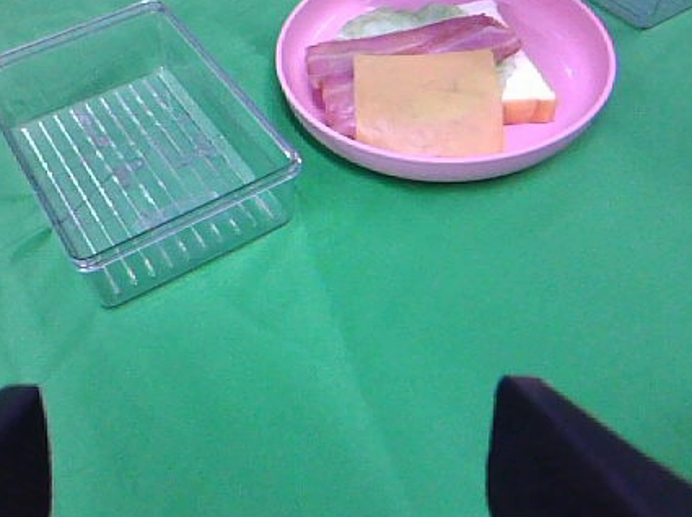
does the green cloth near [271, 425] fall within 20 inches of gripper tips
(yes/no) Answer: yes
